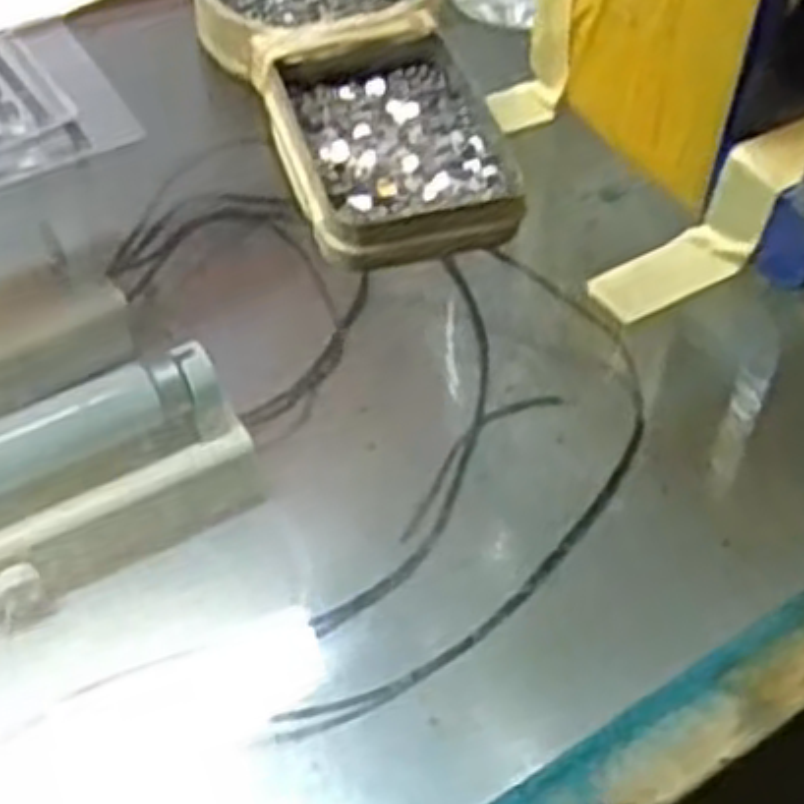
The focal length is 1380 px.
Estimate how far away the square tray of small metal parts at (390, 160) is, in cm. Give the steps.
Edges: (363, 35), (430, 258)
Physical span ≈ 7.0 cm
Span in pixels = sqrt((430 - 363)^2 + (258 - 35)^2) = 233 px
Depth = focal length * physical span / span in pixels = 1380 * 7.0 / 233 = 41.5 cm
